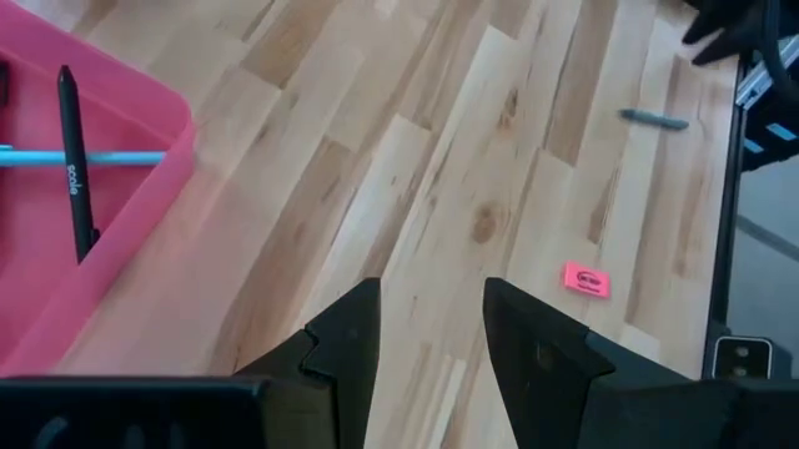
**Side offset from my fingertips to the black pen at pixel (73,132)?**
left 21.5 cm

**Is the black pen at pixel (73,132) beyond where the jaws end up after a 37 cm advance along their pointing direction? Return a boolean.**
false

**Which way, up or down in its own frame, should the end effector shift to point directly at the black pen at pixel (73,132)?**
up

